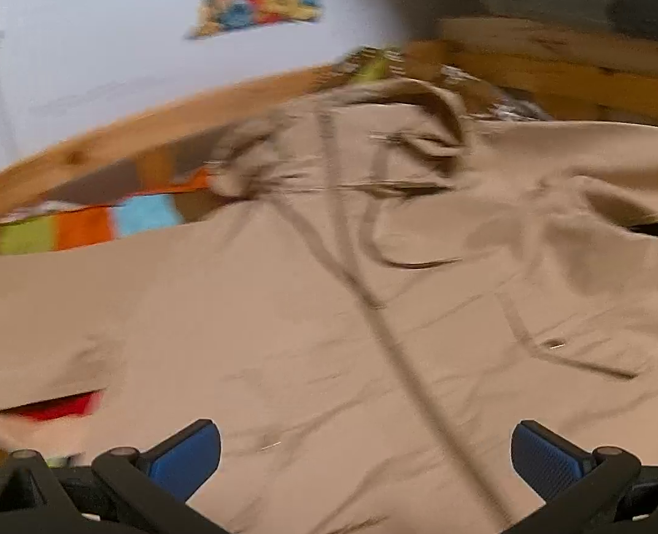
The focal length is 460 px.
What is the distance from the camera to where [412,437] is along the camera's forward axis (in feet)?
0.962

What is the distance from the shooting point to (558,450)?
97 millimetres

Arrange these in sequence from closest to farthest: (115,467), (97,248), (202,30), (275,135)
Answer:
(115,467) < (97,248) < (275,135) < (202,30)

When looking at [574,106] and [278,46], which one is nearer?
[574,106]

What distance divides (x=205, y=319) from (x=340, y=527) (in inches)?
10.47

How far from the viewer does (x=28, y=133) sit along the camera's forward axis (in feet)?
1.965

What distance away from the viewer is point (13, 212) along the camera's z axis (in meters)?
0.566

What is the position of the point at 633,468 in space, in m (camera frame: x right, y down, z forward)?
(0.061, 0.040, 0.072)

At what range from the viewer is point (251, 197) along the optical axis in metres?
0.586

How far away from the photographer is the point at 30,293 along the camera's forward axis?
0.440 metres

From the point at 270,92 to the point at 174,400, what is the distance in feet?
1.671

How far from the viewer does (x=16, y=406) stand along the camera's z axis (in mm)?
343

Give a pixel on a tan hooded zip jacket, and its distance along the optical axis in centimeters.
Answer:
[337,331], 41.4 centimeters

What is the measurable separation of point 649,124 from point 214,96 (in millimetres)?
620

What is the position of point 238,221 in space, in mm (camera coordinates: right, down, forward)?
(-108, -55, 544)

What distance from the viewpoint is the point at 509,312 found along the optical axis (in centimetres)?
38.2

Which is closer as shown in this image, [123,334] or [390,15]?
[123,334]

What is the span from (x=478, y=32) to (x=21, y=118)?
77.8cm
